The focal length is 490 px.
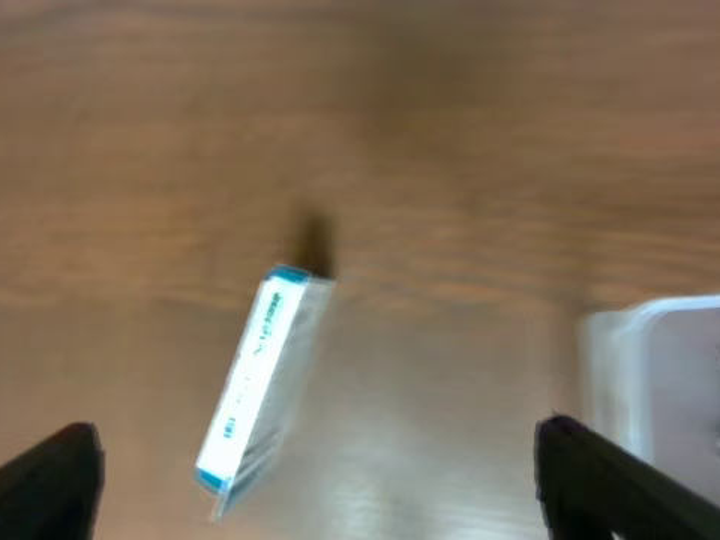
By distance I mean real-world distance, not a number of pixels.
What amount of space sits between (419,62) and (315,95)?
0.078 m

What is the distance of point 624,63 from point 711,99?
0.194ft

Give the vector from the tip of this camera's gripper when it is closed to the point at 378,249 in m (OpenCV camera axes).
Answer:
(0.019, -0.048, 0.254)

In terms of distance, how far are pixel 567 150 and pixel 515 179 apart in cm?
3.9

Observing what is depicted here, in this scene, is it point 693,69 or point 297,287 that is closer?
point 297,287

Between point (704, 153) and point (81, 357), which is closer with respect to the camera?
point (704, 153)

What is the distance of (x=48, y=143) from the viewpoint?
384mm

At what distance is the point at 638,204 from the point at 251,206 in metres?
0.267

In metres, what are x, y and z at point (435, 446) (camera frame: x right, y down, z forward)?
(0.052, 0.122, 0.339)

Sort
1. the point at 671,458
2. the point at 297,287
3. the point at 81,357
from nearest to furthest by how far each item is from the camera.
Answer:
1. the point at 297,287
2. the point at 671,458
3. the point at 81,357

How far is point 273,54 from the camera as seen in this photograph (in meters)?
0.364

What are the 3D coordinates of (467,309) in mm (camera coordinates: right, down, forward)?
(73, 27, 340)

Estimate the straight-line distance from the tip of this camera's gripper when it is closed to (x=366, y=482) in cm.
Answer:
27.4

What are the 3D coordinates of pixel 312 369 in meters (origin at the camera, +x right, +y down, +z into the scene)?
(-0.035, 0.072, 0.351)

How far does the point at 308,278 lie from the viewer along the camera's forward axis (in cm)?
27.9

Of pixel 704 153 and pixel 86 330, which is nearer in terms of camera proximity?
pixel 704 153

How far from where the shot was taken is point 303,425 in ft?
1.147

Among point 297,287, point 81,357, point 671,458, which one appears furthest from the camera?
point 81,357

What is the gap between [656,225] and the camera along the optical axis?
32.9 cm

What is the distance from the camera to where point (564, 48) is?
340 millimetres

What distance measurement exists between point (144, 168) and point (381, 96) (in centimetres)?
19.1

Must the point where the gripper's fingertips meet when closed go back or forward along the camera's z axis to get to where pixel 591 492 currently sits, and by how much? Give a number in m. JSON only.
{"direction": "back", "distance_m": 0.019}

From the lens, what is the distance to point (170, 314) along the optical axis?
14.38 inches

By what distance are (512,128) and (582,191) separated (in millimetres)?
64

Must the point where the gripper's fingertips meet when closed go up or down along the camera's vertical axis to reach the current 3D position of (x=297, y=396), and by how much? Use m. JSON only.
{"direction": "down", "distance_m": 0.058}

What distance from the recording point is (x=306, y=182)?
35.7 centimetres

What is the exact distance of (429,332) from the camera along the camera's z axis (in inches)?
13.49
